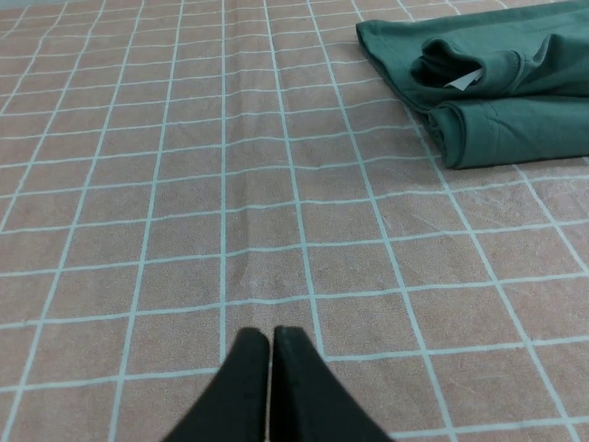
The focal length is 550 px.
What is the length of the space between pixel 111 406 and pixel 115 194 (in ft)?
0.563

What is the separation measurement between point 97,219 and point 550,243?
0.280 metres

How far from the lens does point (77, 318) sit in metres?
0.294

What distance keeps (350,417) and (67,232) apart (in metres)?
0.313

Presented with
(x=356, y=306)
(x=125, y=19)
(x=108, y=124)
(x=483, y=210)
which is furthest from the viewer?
(x=125, y=19)

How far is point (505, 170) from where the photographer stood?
1.261 feet

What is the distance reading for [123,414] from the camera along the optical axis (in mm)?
250

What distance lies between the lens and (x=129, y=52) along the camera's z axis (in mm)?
570

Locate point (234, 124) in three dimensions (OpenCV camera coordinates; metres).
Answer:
(-0.049, -0.078, 0.448)

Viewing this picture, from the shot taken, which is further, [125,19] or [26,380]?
[125,19]

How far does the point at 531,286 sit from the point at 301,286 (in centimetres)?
12.1

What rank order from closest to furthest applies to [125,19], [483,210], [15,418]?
[15,418] → [483,210] → [125,19]

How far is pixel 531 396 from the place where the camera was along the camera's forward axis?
0.833 ft

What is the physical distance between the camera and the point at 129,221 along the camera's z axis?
358 millimetres

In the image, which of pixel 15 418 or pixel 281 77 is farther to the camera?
pixel 281 77

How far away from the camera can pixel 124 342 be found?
0.282 m

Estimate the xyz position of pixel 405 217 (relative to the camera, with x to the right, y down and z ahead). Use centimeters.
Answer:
(6.9, -0.2, 35.1)

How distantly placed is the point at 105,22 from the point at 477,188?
479mm

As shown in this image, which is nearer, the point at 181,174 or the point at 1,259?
the point at 1,259

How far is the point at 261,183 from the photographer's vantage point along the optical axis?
15.14 inches

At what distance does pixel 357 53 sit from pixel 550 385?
0.366 metres

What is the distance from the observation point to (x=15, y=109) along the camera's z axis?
0.485 m

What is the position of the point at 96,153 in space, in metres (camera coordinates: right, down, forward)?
(-0.154, -0.052, 0.423)
